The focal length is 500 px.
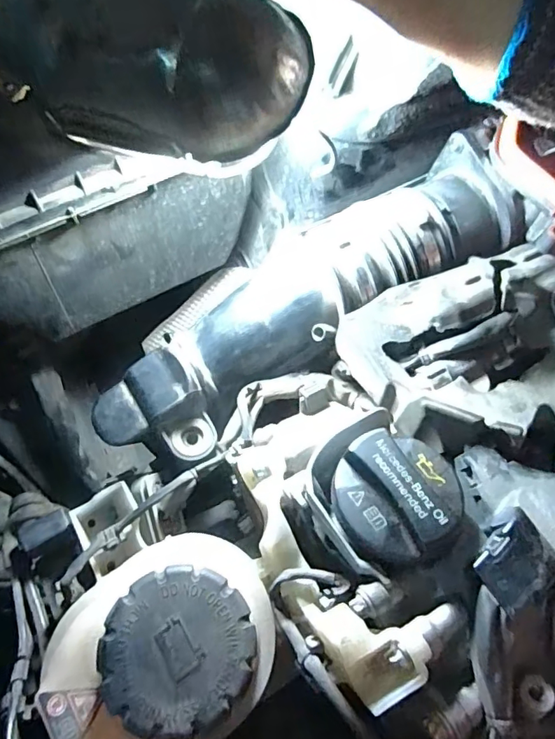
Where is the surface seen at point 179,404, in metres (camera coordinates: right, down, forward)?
(-0.061, 0.021, 0.307)

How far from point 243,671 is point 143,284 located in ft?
0.93

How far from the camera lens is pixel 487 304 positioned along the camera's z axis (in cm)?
30.5

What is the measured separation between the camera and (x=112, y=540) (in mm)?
298

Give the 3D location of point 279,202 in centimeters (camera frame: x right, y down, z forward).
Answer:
(0.1, -13.7, 40.9)

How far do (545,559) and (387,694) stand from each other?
88mm

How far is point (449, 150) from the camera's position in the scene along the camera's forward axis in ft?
1.13

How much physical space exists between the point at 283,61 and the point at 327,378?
6.89 inches

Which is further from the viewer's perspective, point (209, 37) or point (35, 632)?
point (35, 632)

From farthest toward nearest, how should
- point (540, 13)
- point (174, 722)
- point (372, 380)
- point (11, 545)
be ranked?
point (11, 545) > point (372, 380) > point (174, 722) > point (540, 13)

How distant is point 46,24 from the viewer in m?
0.24

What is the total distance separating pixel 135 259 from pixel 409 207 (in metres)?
0.20

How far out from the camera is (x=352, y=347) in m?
0.30

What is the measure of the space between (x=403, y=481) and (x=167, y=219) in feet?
0.78

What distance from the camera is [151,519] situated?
1.011 ft

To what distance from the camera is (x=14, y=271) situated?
313mm

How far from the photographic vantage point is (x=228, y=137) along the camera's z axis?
0.742 ft

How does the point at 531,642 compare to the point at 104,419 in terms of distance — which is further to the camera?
the point at 104,419

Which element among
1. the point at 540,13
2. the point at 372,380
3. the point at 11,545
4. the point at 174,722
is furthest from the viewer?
the point at 11,545

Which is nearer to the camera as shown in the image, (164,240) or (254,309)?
(254,309)

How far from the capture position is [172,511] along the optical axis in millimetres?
309

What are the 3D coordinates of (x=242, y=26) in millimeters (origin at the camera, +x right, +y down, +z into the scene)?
(-15, -145, 211)

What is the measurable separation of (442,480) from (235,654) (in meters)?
0.12
